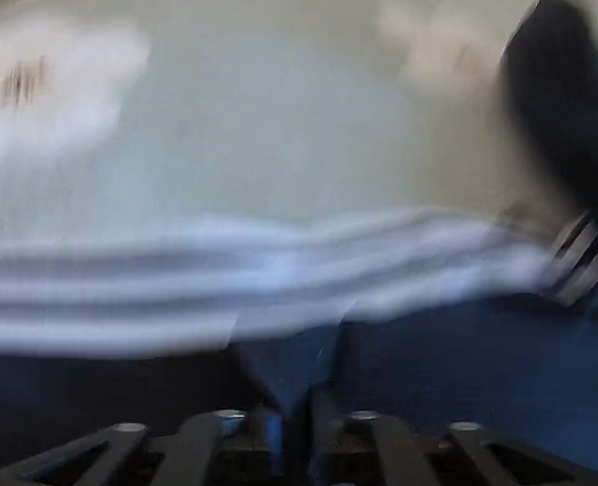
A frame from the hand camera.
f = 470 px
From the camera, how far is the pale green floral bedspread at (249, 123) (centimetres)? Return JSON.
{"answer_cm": 26.3}
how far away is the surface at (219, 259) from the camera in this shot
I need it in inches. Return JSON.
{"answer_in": 7.8}
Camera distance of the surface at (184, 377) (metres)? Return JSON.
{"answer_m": 0.159}
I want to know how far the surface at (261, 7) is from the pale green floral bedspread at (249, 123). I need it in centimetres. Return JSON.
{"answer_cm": 16.5}
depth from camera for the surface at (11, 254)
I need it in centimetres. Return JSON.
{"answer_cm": 18.2}
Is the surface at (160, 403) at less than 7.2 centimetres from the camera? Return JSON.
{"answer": false}
